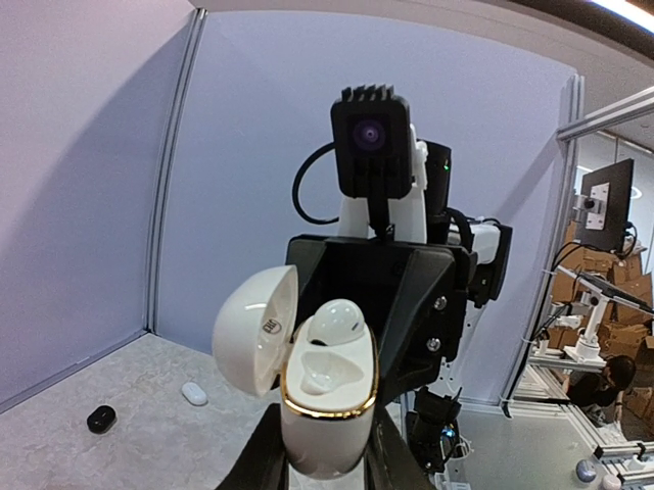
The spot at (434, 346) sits 15.7 cm from the camera.
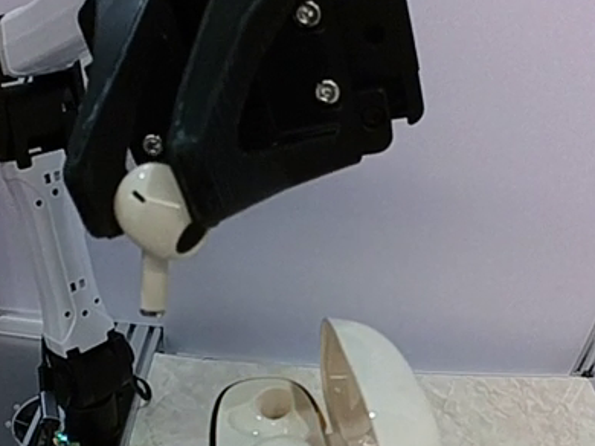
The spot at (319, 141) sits 12.5 cm from the camera.
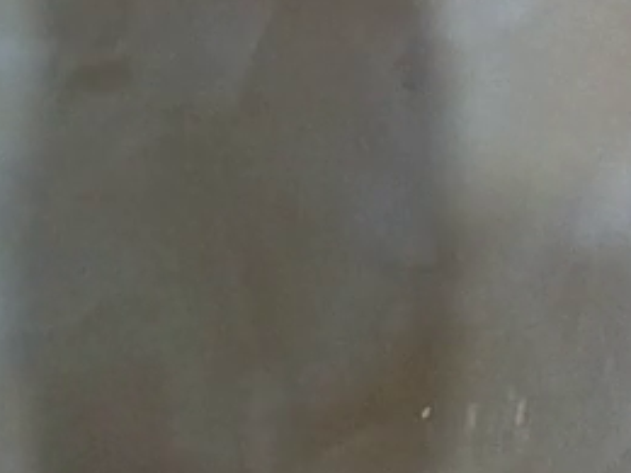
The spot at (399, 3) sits 7.6 cm from the camera.
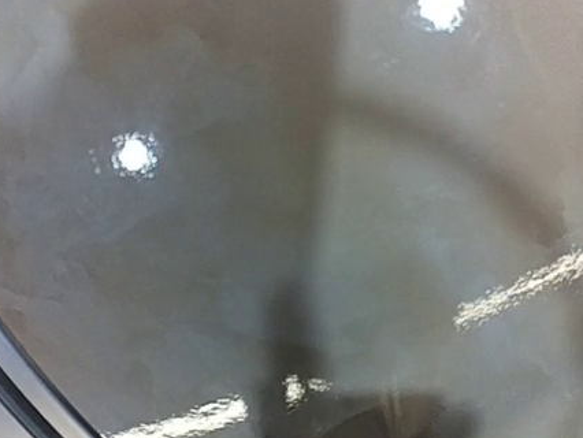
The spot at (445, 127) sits 6.5 cm from the camera.
